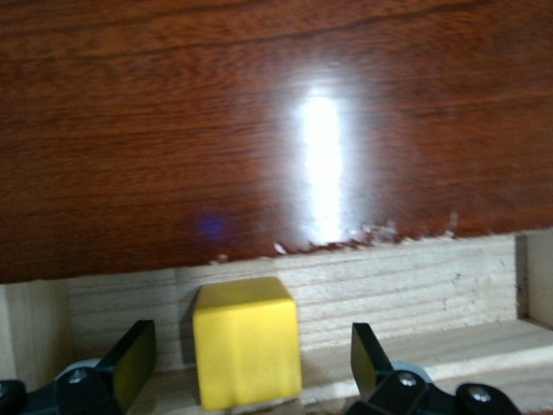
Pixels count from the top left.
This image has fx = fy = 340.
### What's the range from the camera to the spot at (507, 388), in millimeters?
193

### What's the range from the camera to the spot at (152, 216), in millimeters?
117

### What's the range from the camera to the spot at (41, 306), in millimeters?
165

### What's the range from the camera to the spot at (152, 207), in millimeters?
117

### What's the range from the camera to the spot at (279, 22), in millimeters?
126

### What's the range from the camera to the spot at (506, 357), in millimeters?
205

